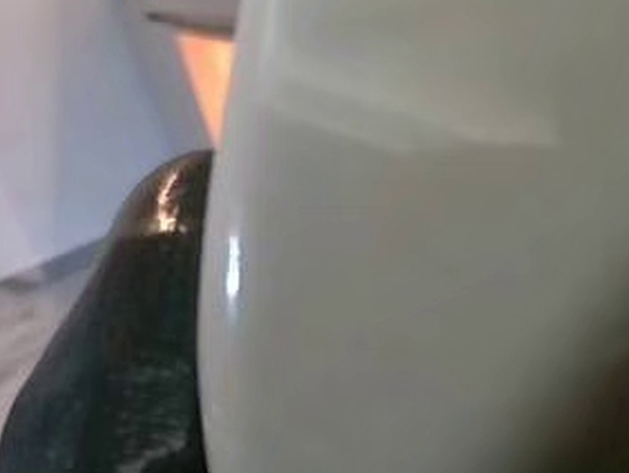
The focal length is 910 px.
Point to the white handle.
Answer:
[476,130]

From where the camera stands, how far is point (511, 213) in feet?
0.191

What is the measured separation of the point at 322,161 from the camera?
0.061m

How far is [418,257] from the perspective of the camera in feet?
0.198

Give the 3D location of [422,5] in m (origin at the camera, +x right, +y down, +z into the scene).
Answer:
(0.007, -0.015, 0.057)

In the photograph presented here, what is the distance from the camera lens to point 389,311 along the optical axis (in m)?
0.062

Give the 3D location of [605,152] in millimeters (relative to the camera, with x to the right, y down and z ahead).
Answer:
(18, -5, 56)

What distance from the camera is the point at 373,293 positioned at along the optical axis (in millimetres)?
62

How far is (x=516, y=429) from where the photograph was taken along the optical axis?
0.206 feet

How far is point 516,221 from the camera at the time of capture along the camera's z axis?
5.8 cm

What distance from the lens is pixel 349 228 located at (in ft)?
0.201
